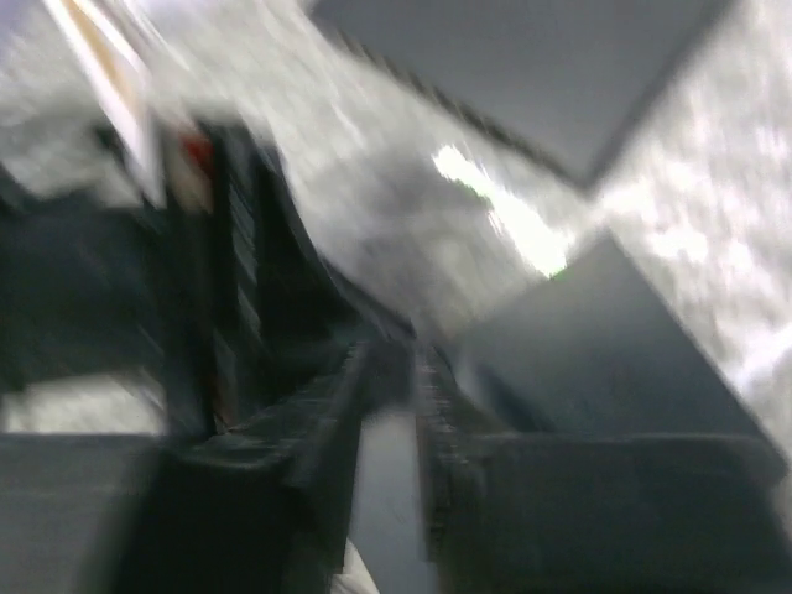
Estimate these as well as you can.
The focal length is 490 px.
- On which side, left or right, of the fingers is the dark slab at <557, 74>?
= right
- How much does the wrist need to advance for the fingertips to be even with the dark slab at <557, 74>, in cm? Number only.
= 10.7
